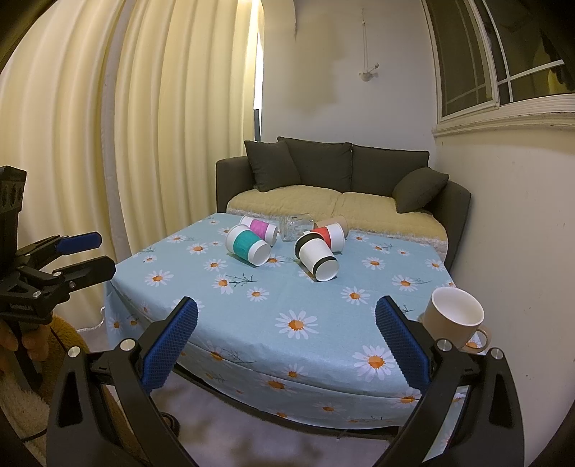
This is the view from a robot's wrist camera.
[request] If y counts upward from the bottom of the image, does min(y of the teal-banded paper cup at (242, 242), y of the beige mug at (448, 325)) equal the y of the teal-banded paper cup?
A) no B) yes
[reply] A
[request] If you swept your eyes up from the bottom edge of the picture, which of the beige mug or the teal-banded paper cup would you come to first?
A) the teal-banded paper cup B) the beige mug
[reply] B
[request] To make the beige mug as far from the camera as the teal-banded paper cup, which way would the beige mug need to move, away from the camera or toward the camera?
A) toward the camera B) away from the camera
[reply] B
[request] Picture this frame reflected across its horizontal center line. On which side of the teal-banded paper cup, left or right, does the beige mug land?
A) left B) right
[reply] B
[request] Which way, left or right in the camera's view, would the beige mug move if kicked on the side turned away from the teal-banded paper cup?
A) left B) right
[reply] A
